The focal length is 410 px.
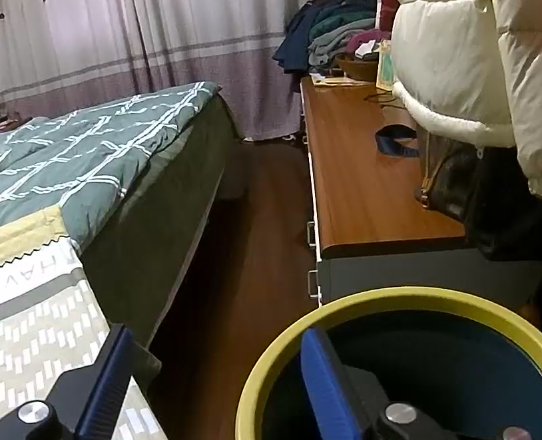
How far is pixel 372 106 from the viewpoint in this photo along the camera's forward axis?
1.367m

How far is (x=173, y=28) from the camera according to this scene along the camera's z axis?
106.84 inches

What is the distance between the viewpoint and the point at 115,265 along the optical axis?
86.6 cm

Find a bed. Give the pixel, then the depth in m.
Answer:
[7,178], 1.222 m

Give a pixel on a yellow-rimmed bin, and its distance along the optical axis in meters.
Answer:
(464, 364), 0.309 meters

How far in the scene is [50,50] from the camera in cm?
276.9

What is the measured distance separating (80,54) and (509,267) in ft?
10.535

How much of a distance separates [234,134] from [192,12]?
1138 millimetres

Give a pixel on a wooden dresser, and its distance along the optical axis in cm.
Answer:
(360, 185), 82.6 cm

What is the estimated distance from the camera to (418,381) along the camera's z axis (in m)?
0.332

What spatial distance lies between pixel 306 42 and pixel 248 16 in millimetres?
728

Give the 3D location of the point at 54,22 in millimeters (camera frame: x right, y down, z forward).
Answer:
(-1675, -1621, 2663)

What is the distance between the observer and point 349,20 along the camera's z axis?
6.684ft

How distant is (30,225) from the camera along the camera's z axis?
0.361m

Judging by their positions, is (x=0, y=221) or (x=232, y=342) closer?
(x=0, y=221)

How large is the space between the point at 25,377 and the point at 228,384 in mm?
999

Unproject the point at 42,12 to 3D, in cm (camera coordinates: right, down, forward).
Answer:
(-177.5, -172.0, 261.8)

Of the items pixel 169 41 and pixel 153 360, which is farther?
pixel 169 41

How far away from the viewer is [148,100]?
1988mm

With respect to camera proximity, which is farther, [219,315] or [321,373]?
[219,315]
